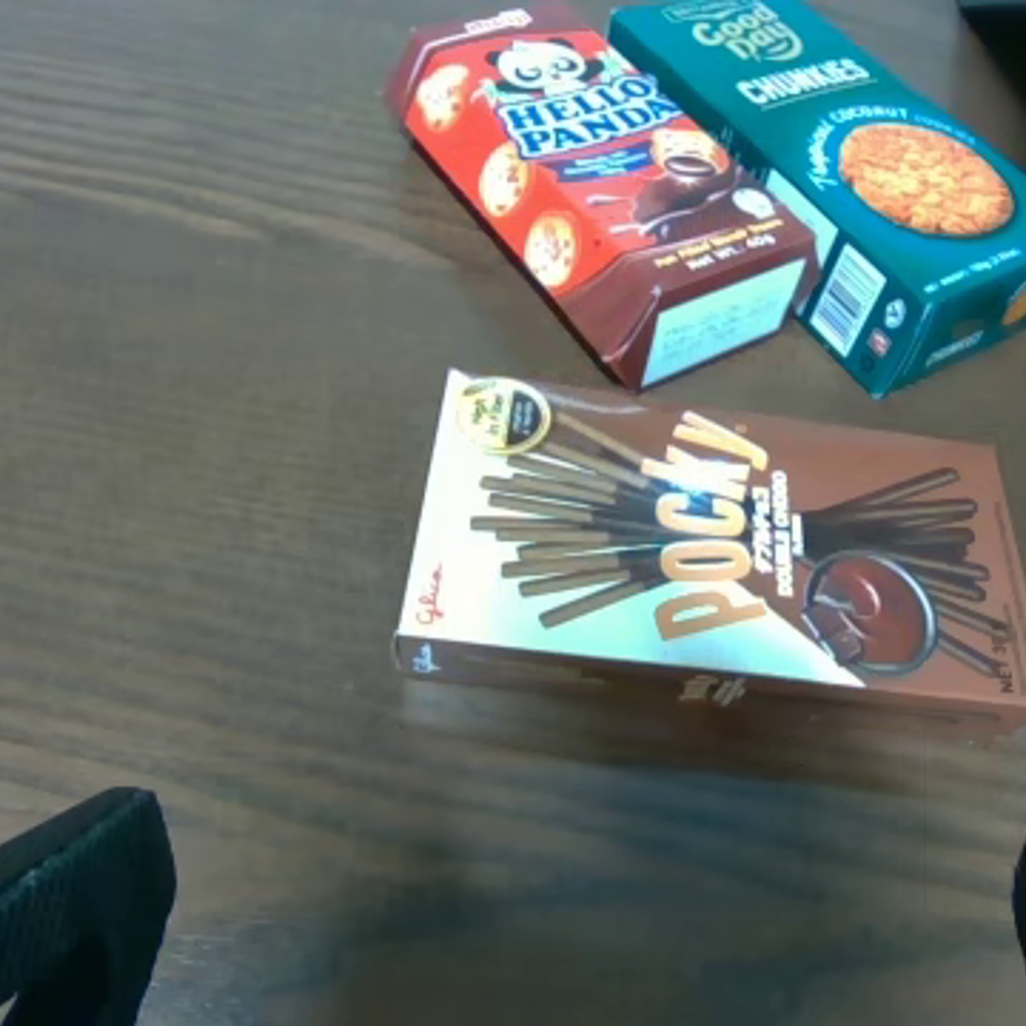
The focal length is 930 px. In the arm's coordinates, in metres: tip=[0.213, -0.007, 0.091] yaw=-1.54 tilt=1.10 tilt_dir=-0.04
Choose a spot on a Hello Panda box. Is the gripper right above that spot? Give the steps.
Hello Panda box: pixel (648, 237)
Where the gripper would land: (507, 1002)
Error right in the image ≈ 0.023 m
Error up in the image ≈ 0.177 m
Image right, in the arm's axes = (cos(yaw), sin(yaw)) = (cos(-1.54), sin(-1.54)) = (0.031, -1.000)
Image up, in the arm's axes = (-sin(yaw), cos(yaw)) = (1.000, 0.031)
Move = error right × image right + error up × image up = 0.023 × (0.031, -1.000) + 0.177 × (1.000, 0.031) = (0.178, -0.018) m
New position = tip + move = (0.213, -0.007) + (0.178, -0.018) = (0.391, -0.025) m
Distance to move = √(0.178² + (-0.018)²) = 0.179 m
Lined up (within 0.02 m)? 0.179 ≥ 0.02, so no
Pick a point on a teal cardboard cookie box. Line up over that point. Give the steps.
Teal cardboard cookie box: pixel (953, 246)
Where the gripper would land: (507, 1002)
Error right in the image ≈ 0.113 m
Error up in the image ≈ 0.191 m
Image right, in the arm's axes = (cos(yaw), sin(yaw)) = (cos(-1.54), sin(-1.54)) = (0.031, -1.000)
Image up, in the arm's axes = (-sin(yaw), cos(yaw)) = (1.000, 0.031)
Move = error right × image right + error up × image up = 0.113 × (0.031, -1.000) + 0.191 × (1.000, 0.031) = (0.195, -0.107) m
New position = tip + move = (0.213, -0.007) + (0.195, -0.107) = (0.408, -0.114) m
Distance to move = √(0.195² + (-0.107)²) = 0.222 m
Lined up before the move (within 0.02 m)? 0.222 ≥ 0.02, so no
